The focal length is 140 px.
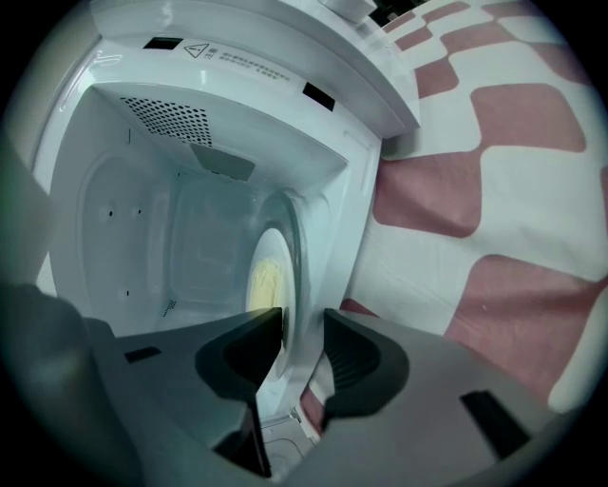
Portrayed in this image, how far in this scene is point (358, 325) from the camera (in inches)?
2.94

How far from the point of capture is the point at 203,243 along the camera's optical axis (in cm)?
26.7

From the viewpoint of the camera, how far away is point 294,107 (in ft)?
0.205

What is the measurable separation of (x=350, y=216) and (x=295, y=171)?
67mm

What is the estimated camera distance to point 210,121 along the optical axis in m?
0.066

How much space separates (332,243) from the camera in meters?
0.098

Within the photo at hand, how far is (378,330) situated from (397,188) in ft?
0.351

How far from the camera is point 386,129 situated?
8.8cm

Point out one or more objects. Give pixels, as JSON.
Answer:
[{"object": "pale yellow portion", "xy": [266, 281]}]

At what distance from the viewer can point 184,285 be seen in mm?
255

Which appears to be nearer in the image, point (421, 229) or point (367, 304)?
point (421, 229)

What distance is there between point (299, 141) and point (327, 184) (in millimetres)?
40

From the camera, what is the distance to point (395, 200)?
10.5cm

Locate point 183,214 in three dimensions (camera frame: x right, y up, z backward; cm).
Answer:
(-24.3, 5.2, -23.5)

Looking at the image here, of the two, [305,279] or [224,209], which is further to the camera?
[224,209]

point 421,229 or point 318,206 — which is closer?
point 421,229

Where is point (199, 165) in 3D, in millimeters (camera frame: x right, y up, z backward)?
(-151, 107, -163)

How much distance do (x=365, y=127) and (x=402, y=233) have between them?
0.281 feet
